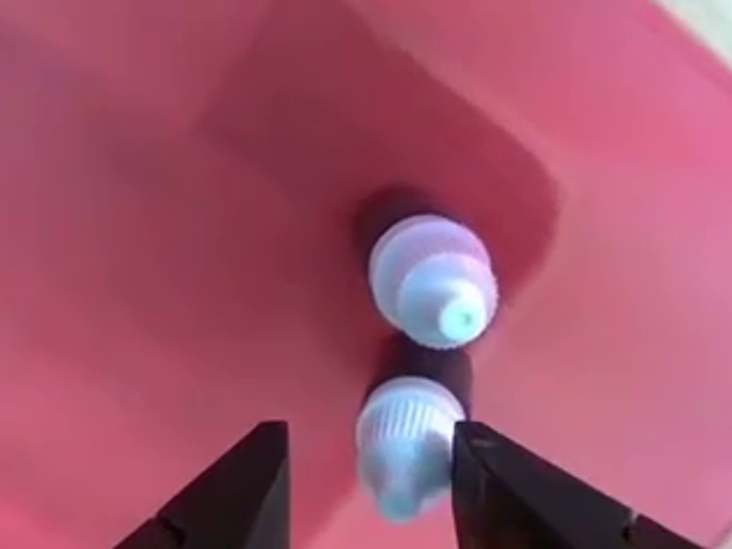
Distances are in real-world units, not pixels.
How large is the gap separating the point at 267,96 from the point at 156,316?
4.6 centimetres

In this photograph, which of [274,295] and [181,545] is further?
[274,295]

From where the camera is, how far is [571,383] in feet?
0.52

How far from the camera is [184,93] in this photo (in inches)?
5.16

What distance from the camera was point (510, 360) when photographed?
0.15 m

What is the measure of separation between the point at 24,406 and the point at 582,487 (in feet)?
0.36

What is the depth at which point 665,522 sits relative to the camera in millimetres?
171

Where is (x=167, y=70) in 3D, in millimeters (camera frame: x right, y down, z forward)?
(-34, -35, 130)

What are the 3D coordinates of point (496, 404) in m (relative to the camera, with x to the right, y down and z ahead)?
(0.027, 0.027, 0.157)

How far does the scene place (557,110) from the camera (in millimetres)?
141

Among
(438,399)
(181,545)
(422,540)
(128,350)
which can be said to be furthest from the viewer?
(422,540)

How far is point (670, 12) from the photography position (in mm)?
140

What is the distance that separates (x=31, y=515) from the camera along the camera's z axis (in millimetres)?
150

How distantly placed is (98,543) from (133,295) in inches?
2.24

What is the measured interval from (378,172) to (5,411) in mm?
87

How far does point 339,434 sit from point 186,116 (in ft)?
0.23

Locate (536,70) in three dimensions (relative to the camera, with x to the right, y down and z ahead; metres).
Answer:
(0.030, -0.036, 0.139)

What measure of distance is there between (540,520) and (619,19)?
9.8cm

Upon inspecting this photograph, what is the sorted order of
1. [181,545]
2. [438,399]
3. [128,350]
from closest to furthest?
[181,545], [438,399], [128,350]

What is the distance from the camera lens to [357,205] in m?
0.14

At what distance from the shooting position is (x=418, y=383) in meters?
0.12

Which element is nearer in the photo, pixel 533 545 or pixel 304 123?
pixel 533 545
